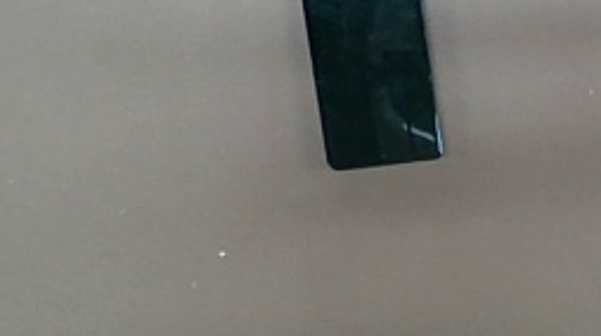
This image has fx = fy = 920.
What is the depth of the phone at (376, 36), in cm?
56.2
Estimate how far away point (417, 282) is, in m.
0.59
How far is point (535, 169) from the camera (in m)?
0.58
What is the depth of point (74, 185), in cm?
58.2
